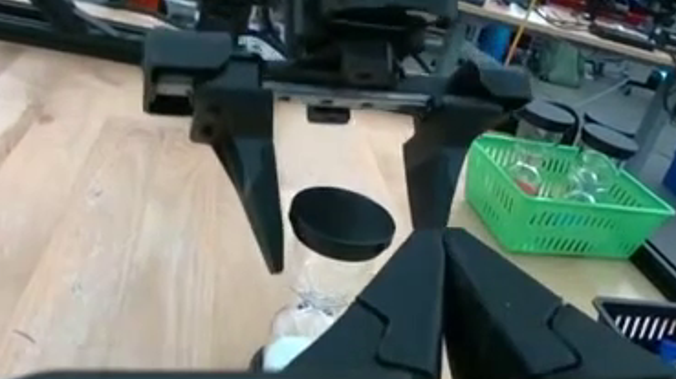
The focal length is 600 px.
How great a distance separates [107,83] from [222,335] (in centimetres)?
33.5

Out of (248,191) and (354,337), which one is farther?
(248,191)

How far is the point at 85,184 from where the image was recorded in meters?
0.412

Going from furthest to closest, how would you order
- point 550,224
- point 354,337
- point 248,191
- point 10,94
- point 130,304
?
point 10,94 → point 550,224 → point 130,304 → point 248,191 → point 354,337

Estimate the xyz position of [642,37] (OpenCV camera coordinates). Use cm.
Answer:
(139.5, -69.6, 258.1)

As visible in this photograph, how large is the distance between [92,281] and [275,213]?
139 millimetres

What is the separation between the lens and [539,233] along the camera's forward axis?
460 mm

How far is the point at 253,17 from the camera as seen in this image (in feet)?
2.121

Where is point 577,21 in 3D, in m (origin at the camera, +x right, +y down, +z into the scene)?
(1.073, -0.753, 2.535)

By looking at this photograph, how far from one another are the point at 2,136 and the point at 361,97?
0.298 meters

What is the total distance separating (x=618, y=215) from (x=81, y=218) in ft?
1.283

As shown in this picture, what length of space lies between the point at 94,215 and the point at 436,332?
13.99 inches

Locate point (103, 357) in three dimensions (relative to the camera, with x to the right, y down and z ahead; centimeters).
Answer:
(-10.9, 7.8, 29.1)

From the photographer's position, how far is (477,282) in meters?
0.081

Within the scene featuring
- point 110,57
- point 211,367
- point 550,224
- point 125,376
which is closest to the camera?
point 125,376

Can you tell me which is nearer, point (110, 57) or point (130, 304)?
point (130, 304)

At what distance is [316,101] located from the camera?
27.7 centimetres

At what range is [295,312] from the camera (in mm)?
345

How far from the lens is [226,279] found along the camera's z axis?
362mm

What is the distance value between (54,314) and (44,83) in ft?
0.962

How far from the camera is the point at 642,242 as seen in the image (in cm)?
48.5

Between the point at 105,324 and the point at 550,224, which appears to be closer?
the point at 105,324

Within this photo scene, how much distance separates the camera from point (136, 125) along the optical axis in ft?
1.651
